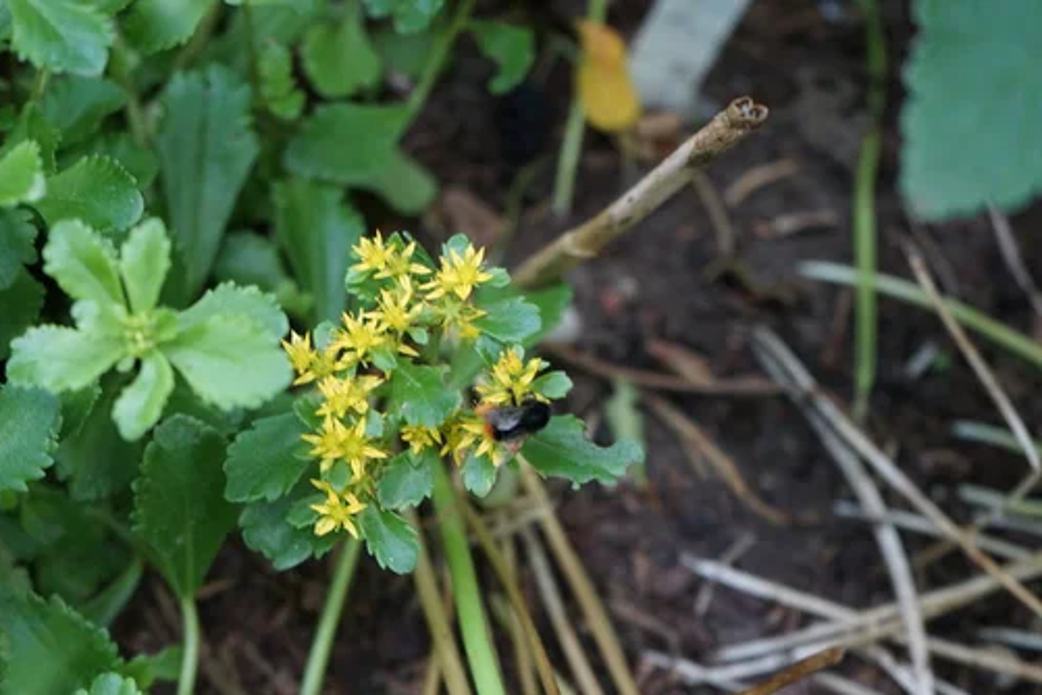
Which one is more distant from the lens: the green leaf at <202, 163> or the rosette of leaves at <148, 329>?
A) the rosette of leaves
B) the green leaf
B
Is the green stem at <181, 693> or is the yellow blurred object at <606, 80> the farther one from the camera?
A) the green stem
B) the yellow blurred object
B
So how far away from us is the spot at <930, 550> in this picture?
A) 47.4 cm
B) 69.7 cm
C) 32.2 cm
D) 102.5 cm
A
what is distance of the spot at <616, 100> to the camera
A) 51.4 cm
B) 206.1 cm
C) 412.5 cm
D) 102.9 cm
A
From where this photo was taken, how far away is the spot at <884, 134>?
A) 114.3 cm
B) 53.2 cm
C) 245.7 cm
D) 528.2 cm
B
depth from camera for the spot at <535, 159>
A) 33.6 cm
B) 51.6 cm
B
how far is it the yellow blurred object at <606, 80> to the green leaf at <202, 163>
A) 12.7 cm
B) 7.4 cm
A
